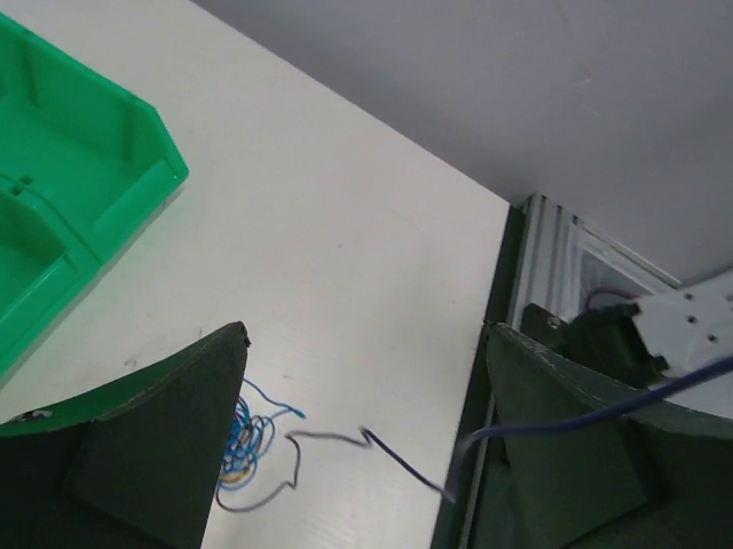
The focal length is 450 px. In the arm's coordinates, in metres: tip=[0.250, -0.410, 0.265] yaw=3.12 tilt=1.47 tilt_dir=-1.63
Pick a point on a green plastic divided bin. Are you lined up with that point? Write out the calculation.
Green plastic divided bin: pixel (89, 159)
Going straight down, the gripper lands at: (237, 465)
Error right in the image ~ -0.175 m
Error up in the image ~ 0.246 m
Image right, in the arm's axes = (cos(yaw), sin(yaw)) = (cos(3.12), sin(3.12)) = (-1.000, 0.022)
Image up, in the arm's axes = (-sin(yaw), cos(yaw)) = (-0.022, -1.000)
Move = error right * image right + error up * image up = -0.175 * (-1.000, 0.022) + 0.246 * (-0.022, -1.000) = (0.170, -0.250) m
Target = tip + move = (0.250, -0.410) + (0.170, -0.250) = (0.420, -0.660) m
Distance to move = sqrt(0.170**2 + (-0.250)**2) = 0.302 m
Lined up (within 0.02 m)? 0.302 >= 0.02, so no
